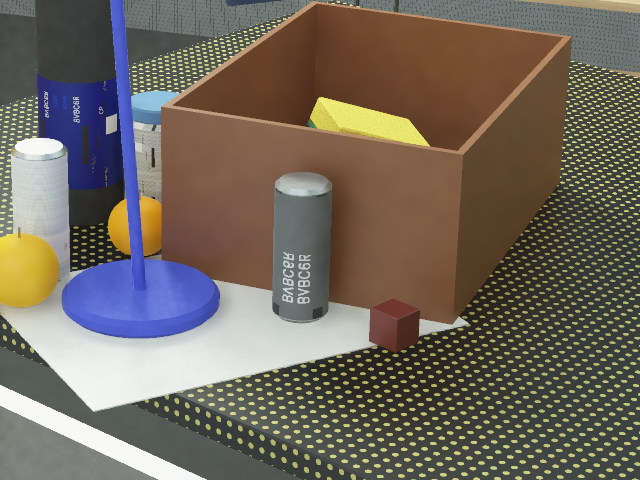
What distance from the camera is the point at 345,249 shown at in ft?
5.932

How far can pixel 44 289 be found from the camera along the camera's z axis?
1.781 meters

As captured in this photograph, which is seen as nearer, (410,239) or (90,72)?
(410,239)

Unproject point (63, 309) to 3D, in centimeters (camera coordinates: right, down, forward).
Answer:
(-23.9, 6.5, 178.8)

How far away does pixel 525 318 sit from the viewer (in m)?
1.817

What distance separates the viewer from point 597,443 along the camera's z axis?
159.8 cm

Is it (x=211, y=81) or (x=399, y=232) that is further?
(x=211, y=81)

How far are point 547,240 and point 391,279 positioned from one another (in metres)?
0.257

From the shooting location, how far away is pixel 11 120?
227.8 cm

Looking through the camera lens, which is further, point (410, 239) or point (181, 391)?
point (410, 239)

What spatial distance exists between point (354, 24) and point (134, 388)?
648 mm

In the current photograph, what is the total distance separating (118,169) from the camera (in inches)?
78.52

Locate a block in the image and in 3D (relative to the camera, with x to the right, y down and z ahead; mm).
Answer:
[394,325], at (67, 77, 1728)

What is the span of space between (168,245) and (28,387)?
1.512 meters

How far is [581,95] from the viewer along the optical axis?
2426 mm

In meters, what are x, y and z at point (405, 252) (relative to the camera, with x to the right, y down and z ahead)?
(0.080, 0.012, 1.786)

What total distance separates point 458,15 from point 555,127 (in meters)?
2.978

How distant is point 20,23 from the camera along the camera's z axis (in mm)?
5289
